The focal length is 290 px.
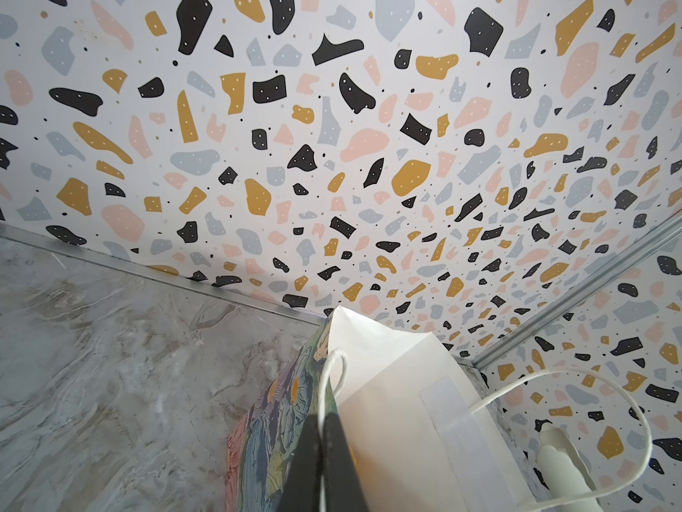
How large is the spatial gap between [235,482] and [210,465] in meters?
0.071

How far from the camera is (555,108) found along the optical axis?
48.4cm

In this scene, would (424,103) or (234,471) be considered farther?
(424,103)

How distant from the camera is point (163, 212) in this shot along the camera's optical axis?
0.427 meters

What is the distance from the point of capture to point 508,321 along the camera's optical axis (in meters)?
0.848

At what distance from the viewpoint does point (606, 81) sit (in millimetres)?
476

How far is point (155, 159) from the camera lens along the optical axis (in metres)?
0.379

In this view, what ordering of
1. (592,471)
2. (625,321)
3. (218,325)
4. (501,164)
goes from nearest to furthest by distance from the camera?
1. (218,325)
2. (501,164)
3. (592,471)
4. (625,321)

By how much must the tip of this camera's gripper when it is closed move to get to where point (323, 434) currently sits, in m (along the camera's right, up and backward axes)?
(0.003, 0.007, 0.010)

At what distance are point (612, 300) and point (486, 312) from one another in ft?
0.957

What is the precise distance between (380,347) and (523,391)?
795 mm

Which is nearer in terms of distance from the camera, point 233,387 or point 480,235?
point 233,387

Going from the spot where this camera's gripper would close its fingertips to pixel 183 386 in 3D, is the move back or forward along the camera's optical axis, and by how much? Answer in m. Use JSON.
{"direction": "forward", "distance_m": 0.273}

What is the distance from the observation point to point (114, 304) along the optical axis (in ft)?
1.259

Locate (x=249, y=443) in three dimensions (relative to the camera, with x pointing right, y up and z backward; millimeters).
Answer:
(-85, -161, -249)

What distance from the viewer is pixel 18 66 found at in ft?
0.952

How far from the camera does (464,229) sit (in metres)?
0.595

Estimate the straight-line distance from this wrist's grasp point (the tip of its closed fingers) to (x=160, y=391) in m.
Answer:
0.355

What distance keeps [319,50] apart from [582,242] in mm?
705

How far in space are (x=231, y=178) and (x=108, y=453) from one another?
1.134ft

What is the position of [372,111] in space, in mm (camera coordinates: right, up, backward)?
(42, 188, -414)

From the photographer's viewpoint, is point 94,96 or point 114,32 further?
point 94,96

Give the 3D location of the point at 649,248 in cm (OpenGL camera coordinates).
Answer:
(71.9, 1.6, -72.8)

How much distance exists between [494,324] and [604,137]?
48.1 cm

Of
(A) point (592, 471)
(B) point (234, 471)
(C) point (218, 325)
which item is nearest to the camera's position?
(B) point (234, 471)

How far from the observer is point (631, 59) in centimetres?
46.4

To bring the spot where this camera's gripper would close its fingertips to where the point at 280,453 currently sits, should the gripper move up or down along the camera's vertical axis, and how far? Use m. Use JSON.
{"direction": "down", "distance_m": 0.056}
